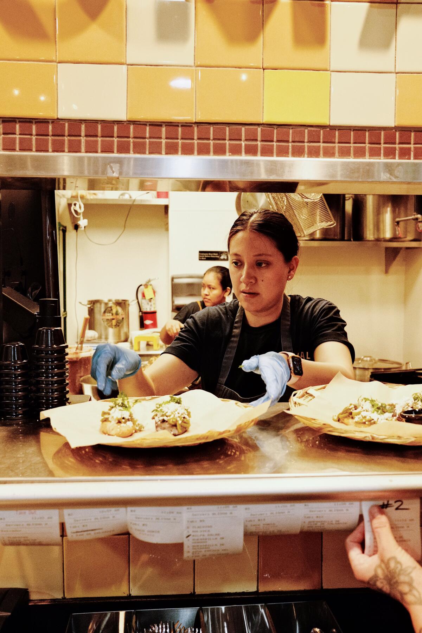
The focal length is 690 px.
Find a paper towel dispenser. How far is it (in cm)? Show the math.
Pixel: (185, 290)
Opposite edges: (171, 309), (196, 275)
Size in pixels = sqrt((196 - 171)^2 + (309 - 275)^2) = 42 px
True size: about 30.4 cm
Distance = focal length * true size / size in pixels = 690 * 30.4 / 42 = 499.4 cm
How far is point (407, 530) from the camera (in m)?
2.22
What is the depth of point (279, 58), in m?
2.47
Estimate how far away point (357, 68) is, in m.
2.49
